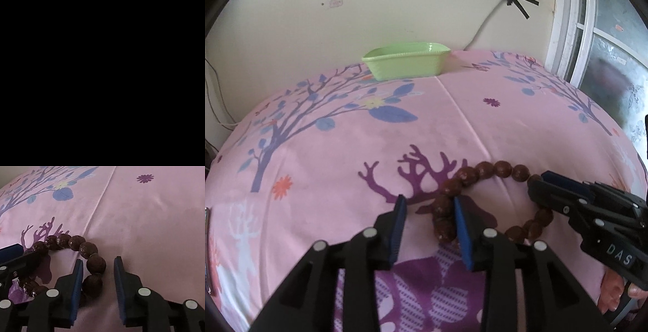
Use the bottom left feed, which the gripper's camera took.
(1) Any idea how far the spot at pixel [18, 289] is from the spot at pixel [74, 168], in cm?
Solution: approx. 31.3cm
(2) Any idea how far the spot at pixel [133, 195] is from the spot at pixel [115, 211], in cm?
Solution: approx. 3.4cm
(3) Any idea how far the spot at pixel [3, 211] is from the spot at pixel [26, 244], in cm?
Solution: approx. 22.4cm
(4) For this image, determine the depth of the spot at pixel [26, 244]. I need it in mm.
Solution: approx. 199mm
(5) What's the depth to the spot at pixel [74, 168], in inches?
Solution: approx. 13.6in
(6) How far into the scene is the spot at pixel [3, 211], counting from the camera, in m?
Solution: approx. 0.338m
